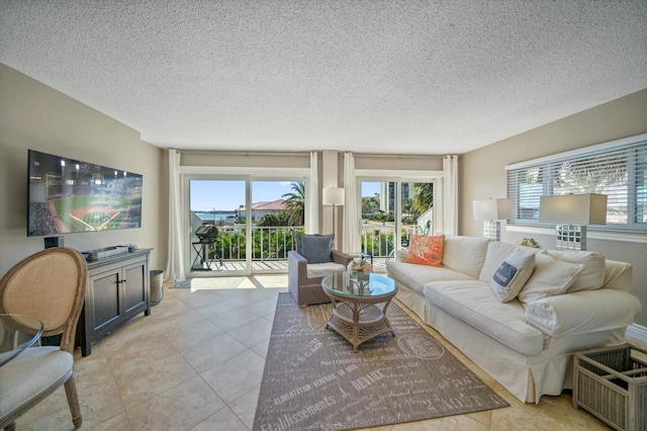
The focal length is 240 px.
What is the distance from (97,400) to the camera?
5.20 ft

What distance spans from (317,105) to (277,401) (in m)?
2.60

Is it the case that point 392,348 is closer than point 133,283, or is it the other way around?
point 392,348

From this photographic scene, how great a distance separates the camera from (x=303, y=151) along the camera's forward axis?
4.41 meters

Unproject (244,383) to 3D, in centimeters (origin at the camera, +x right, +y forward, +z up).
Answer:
(-57, 172, -121)

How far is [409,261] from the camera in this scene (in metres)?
3.40

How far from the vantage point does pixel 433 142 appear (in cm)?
391

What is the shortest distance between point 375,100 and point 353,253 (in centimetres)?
277

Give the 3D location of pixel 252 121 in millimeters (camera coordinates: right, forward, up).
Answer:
(-899, 3021, 1179)

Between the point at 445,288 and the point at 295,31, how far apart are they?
2.46 meters

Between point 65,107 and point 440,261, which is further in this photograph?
point 440,261

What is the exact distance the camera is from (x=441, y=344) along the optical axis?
2.21 meters

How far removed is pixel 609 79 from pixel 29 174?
491 cm

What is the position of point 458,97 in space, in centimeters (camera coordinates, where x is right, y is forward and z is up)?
(135, 239, 118)

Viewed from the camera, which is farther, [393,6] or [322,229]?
[322,229]

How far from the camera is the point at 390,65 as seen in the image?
1.87m

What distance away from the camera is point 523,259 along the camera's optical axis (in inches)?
79.1

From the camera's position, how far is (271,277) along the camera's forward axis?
14.6 feet

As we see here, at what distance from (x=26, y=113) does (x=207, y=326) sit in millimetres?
2500

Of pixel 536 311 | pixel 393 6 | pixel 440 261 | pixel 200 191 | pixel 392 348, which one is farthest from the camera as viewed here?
pixel 200 191

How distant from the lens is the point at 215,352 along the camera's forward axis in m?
2.11

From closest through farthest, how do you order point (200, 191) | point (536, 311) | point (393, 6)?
point (393, 6), point (536, 311), point (200, 191)

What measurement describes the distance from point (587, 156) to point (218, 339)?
177 inches
